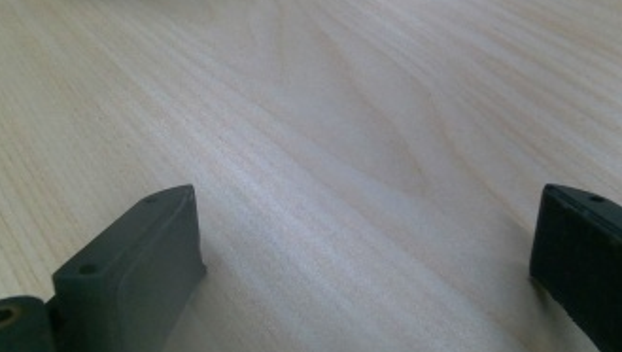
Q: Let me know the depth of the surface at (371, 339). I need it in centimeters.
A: Approximately 11.3 centimeters.
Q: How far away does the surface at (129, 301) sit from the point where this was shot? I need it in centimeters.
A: Approximately 6.7 centimeters.
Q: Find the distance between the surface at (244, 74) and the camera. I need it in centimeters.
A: Approximately 16.8 centimeters.
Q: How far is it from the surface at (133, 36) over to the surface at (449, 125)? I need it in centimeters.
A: Approximately 13.9 centimeters.
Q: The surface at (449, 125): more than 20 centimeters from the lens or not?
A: No.
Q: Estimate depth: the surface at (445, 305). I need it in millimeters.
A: Approximately 117 millimeters.
